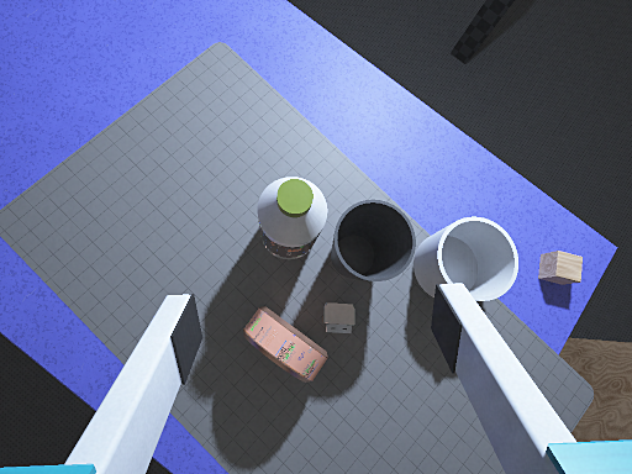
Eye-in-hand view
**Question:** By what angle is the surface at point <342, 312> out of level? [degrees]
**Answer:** 1°

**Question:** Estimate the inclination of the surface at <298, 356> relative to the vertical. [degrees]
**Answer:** 72°

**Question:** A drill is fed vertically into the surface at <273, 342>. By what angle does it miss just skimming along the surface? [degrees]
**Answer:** 73°

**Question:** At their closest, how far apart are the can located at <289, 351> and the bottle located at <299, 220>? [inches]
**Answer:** 2in

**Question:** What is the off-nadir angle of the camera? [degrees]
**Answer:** 13°

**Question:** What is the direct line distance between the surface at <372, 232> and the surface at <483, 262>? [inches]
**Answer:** 6in

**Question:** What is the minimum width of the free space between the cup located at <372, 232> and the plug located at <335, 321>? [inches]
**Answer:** 1in

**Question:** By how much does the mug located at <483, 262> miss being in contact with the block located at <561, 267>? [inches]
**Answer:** 3in

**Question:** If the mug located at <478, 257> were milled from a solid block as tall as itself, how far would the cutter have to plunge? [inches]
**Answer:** 3in

